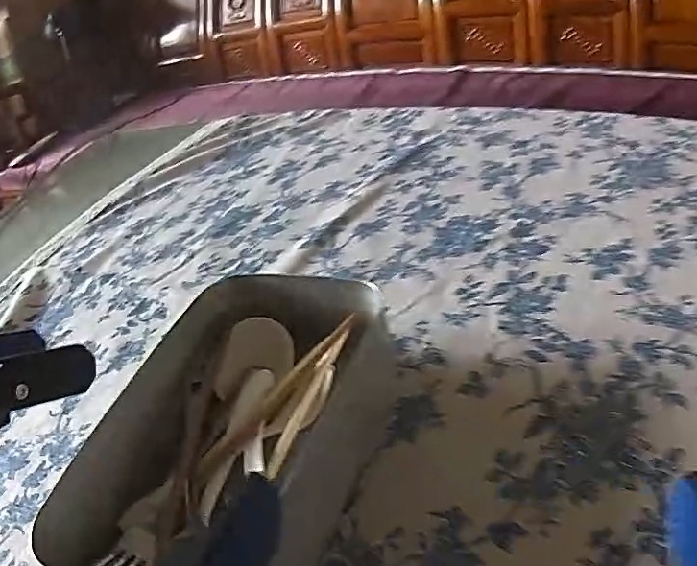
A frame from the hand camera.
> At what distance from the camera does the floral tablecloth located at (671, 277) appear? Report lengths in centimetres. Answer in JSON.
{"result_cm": 34.9}
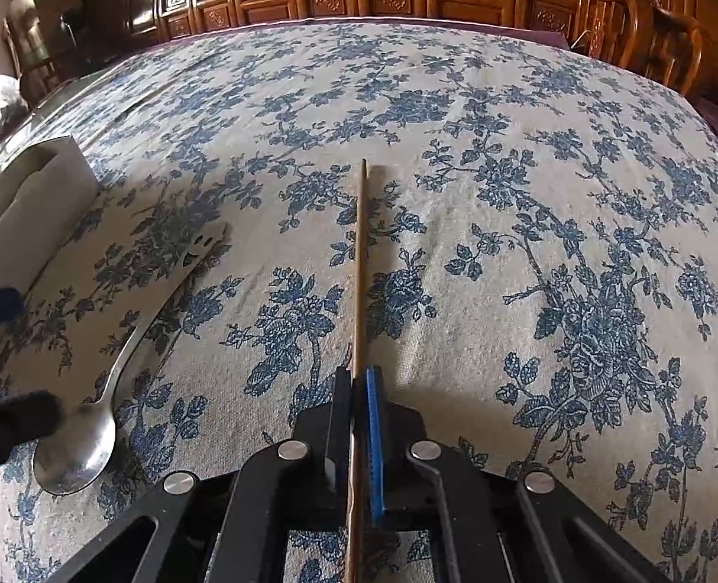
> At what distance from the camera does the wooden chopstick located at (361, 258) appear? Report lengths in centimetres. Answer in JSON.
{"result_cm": 16.1}
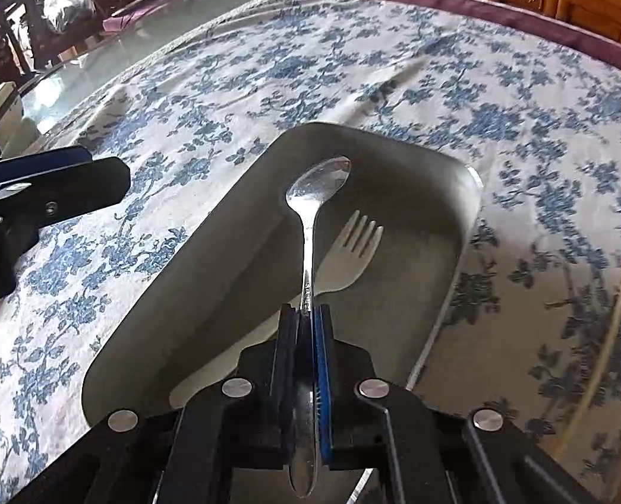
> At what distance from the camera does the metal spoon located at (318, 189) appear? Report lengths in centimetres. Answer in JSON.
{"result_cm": 15.8}
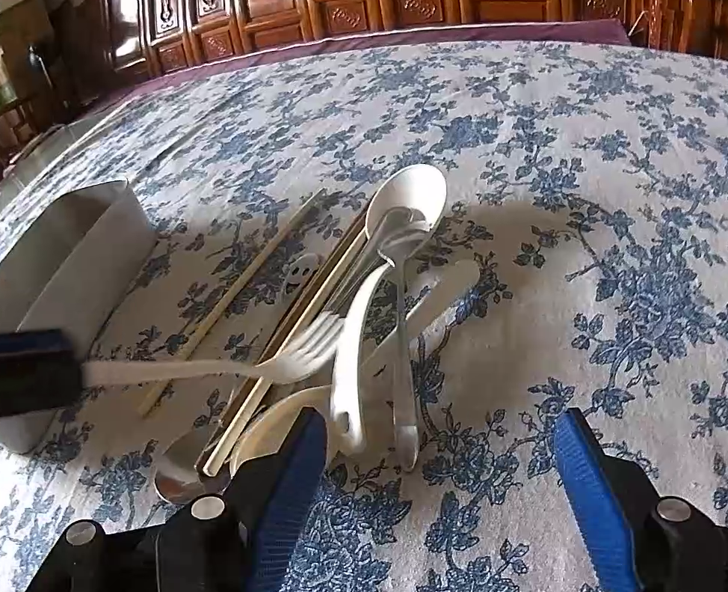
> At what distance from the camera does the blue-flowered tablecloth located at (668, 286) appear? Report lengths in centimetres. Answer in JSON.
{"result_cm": 19.6}
